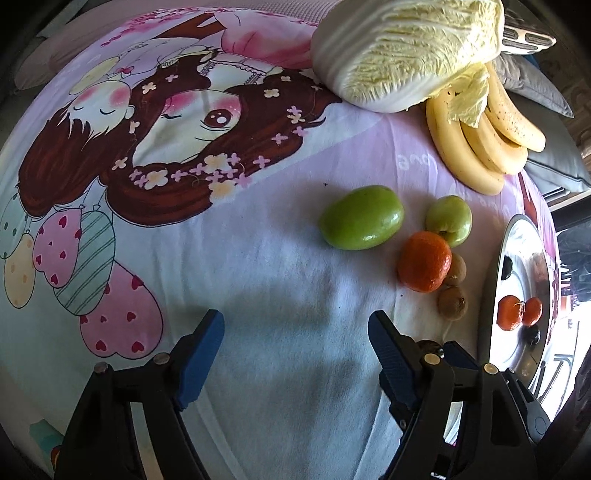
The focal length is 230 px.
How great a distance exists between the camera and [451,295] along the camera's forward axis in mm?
135

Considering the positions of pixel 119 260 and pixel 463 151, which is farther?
pixel 463 151

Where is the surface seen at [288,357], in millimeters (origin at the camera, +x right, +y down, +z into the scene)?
(-3, 57, 117)

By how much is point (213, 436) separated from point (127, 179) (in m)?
0.17

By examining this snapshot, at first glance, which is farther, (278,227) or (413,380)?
(278,227)

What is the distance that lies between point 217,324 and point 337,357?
0.234ft

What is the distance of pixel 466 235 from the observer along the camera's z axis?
0.430 feet

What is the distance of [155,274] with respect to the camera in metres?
0.11

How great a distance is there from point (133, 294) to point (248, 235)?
7.7cm

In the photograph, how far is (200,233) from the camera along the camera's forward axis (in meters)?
0.12

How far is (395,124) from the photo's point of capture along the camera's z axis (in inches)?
6.53

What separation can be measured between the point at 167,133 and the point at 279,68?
0.12 m

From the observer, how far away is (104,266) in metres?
0.10

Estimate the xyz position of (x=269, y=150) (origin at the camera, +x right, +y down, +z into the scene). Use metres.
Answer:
(-0.017, -0.069, 0.138)

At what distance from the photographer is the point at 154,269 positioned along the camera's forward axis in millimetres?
111

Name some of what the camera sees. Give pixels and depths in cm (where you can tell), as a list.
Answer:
- cabbage [403, 51]
- tangerine [425, 266]: 11.8 cm

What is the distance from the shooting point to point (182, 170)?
0.409 feet
